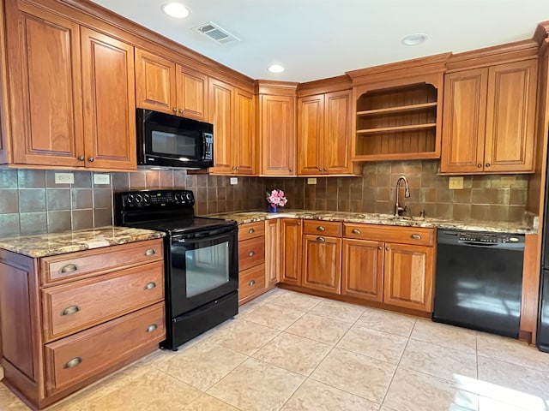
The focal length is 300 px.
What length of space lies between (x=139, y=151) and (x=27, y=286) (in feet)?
3.66

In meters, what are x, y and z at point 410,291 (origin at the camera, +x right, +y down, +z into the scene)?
(1.24, 0.79, 2.78)

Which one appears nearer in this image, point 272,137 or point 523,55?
point 523,55

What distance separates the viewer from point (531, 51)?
244 cm

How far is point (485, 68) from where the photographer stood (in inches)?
103

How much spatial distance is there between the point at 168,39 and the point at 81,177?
49.5 inches

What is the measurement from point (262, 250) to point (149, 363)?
146cm

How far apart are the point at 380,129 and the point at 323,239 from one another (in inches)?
49.5

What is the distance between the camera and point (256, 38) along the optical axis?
2354mm

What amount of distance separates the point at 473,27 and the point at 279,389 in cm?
280

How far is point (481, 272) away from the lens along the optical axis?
97.1 inches

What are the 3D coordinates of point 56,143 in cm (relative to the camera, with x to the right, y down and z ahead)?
(-133, -38, 185)

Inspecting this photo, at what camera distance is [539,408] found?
166 cm

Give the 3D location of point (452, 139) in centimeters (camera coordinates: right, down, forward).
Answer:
(162, -60, 277)

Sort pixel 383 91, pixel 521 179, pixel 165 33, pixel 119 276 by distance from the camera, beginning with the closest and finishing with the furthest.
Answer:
pixel 119 276 < pixel 165 33 < pixel 521 179 < pixel 383 91

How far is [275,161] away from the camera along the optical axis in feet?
11.6

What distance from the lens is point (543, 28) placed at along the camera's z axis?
2.15 m

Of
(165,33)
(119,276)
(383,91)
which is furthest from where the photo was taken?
(383,91)

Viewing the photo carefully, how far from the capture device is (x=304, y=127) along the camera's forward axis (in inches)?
140

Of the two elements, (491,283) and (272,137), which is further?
(272,137)

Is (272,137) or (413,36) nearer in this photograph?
(413,36)

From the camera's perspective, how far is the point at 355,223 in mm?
2992

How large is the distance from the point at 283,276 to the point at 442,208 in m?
1.82
